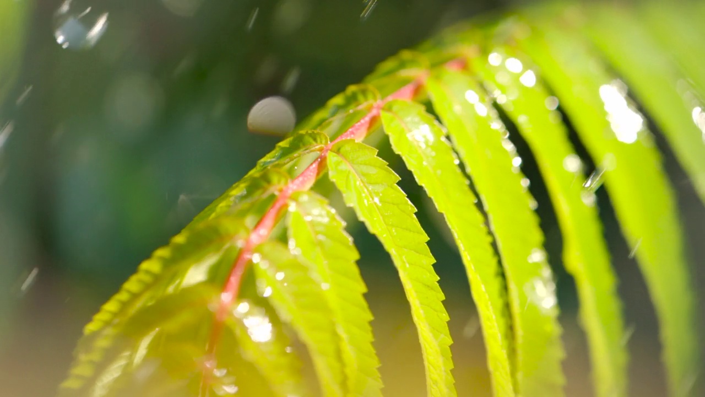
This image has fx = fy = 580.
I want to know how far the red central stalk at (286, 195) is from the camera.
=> About 0.114 meters.
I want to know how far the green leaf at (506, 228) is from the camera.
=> About 0.115 meters.
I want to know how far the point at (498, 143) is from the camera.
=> About 0.123 meters.
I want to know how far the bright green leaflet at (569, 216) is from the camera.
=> About 0.124 meters.
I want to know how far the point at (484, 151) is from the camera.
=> About 0.122 meters.
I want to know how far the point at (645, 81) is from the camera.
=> About 0.144 meters.
